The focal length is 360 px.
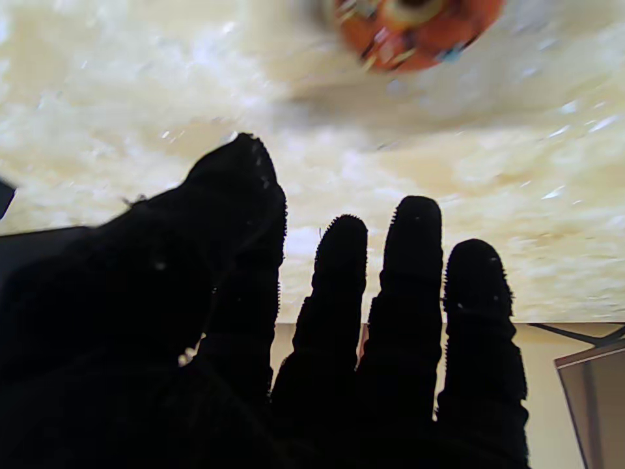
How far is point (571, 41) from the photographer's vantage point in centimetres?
12.5

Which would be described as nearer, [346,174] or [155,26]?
[155,26]

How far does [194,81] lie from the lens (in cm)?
14.2

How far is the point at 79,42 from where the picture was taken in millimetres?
127

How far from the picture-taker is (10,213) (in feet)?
0.825

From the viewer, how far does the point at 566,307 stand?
0.387 meters

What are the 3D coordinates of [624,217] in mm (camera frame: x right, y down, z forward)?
(188, -10, 225)

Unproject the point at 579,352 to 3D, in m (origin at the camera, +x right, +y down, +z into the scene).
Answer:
(0.310, 0.138, 0.429)

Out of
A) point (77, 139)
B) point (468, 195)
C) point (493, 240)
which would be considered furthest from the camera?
point (493, 240)

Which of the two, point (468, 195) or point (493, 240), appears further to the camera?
point (493, 240)

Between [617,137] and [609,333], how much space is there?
0.372 metres

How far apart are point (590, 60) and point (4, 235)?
1.292 ft

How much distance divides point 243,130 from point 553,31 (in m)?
0.122

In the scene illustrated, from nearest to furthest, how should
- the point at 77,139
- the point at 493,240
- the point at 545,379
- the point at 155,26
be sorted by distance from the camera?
the point at 155,26 → the point at 77,139 → the point at 493,240 → the point at 545,379

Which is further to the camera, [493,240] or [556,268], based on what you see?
[556,268]

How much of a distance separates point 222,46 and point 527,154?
0.481 feet

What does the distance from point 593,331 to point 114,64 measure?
0.539m

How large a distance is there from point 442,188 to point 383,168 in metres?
0.039

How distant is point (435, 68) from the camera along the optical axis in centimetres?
13.6

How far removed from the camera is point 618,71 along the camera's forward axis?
0.135 meters

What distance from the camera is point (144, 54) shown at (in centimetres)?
13.2

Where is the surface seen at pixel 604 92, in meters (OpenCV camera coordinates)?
(0.112, -0.055, 0.144)

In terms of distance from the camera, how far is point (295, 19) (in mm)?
120
